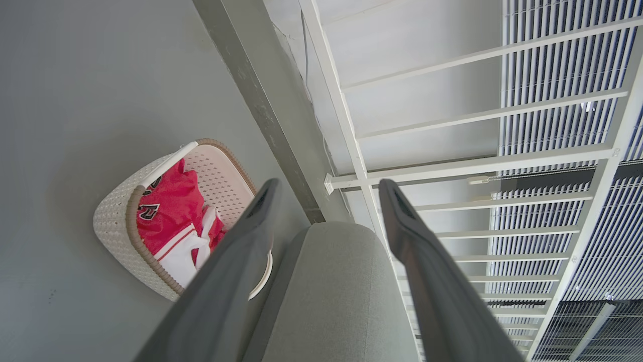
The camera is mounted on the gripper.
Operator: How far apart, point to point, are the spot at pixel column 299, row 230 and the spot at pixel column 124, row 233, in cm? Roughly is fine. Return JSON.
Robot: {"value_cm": 68}
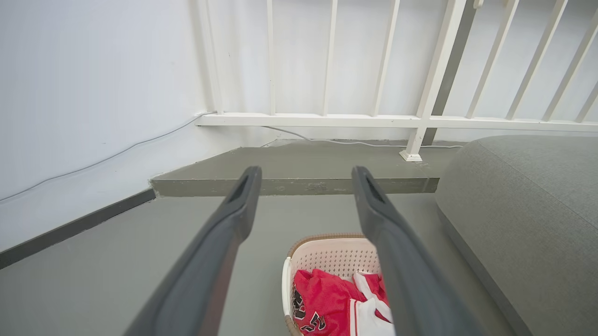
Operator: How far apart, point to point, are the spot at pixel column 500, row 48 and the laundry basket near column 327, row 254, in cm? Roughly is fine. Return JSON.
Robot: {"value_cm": 89}
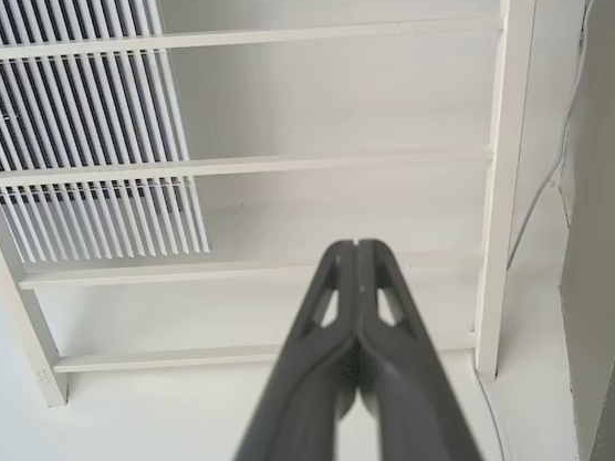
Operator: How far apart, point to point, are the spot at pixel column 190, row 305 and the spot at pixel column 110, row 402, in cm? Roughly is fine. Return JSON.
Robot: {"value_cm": 24}
